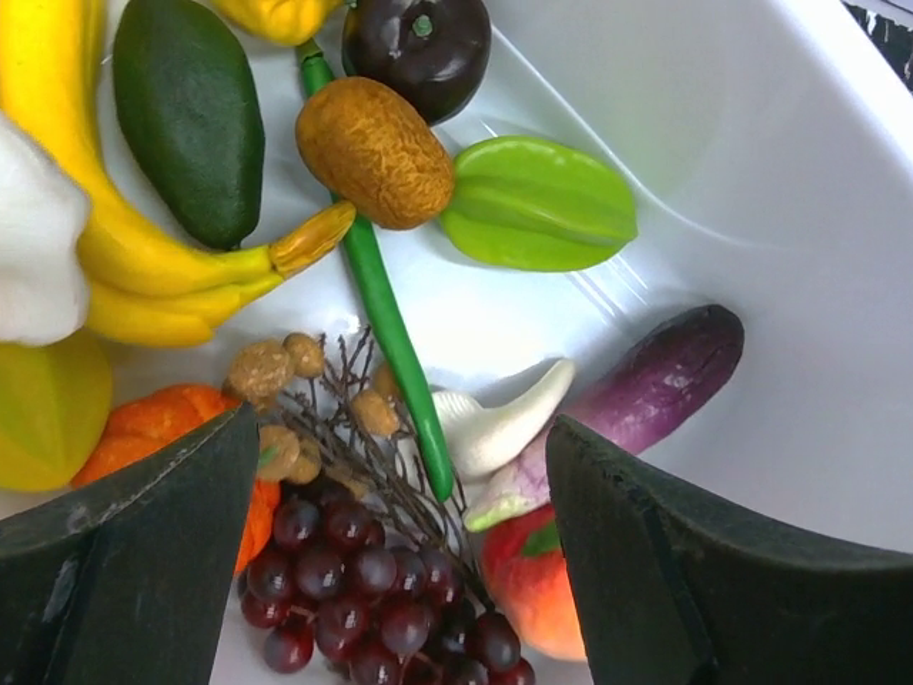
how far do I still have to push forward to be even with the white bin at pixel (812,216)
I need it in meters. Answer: 0.103 meters.
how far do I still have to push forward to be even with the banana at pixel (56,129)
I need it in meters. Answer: 0.100 meters.
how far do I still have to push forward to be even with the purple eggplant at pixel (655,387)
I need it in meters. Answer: 0.090 meters.
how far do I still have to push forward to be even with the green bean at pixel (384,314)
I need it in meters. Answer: 0.110 meters.
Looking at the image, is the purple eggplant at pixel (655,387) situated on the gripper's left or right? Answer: Right.
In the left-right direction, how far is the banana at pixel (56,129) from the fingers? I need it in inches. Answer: 4.4 inches left.
